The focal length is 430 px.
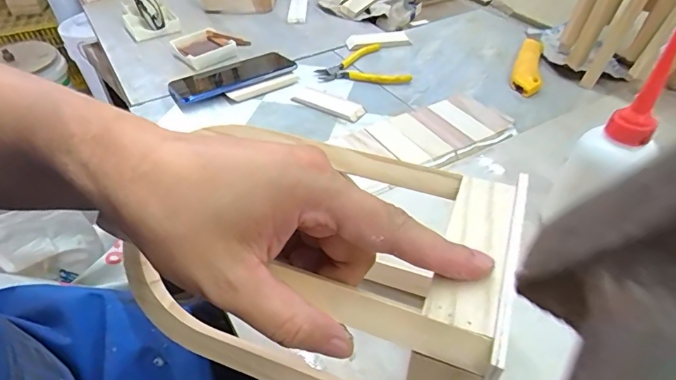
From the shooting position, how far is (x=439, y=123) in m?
0.50

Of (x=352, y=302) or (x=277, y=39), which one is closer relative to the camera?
(x=352, y=302)

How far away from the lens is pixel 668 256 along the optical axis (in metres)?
0.08

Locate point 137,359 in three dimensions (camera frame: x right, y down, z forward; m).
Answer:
(-0.168, 0.143, 0.358)

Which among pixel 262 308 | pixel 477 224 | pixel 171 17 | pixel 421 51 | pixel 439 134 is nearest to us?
pixel 262 308

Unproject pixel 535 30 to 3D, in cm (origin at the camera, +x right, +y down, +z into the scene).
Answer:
(31.1, -25.1, 69.6)

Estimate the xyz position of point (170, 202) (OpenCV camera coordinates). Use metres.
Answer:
(-0.069, 0.005, 0.177)

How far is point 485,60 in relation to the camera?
0.63m

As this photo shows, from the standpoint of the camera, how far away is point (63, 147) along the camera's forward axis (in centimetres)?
19.2

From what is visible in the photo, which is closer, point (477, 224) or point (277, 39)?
point (477, 224)

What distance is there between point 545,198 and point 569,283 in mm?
363

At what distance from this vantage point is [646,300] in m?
0.08

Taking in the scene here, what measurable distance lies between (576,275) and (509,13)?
753 millimetres

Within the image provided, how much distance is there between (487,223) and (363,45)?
0.49 meters

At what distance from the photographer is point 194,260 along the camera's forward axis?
17.4 centimetres

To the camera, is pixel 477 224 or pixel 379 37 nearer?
pixel 477 224

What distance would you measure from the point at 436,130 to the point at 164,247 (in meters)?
0.38

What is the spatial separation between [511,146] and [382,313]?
34.6 centimetres

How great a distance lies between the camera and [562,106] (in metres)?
0.54

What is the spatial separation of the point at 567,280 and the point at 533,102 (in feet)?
1.63

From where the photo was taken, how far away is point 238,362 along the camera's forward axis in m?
0.28

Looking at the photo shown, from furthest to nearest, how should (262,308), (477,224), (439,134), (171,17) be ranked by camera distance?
1. (171,17)
2. (439,134)
3. (477,224)
4. (262,308)

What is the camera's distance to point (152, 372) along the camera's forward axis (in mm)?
359
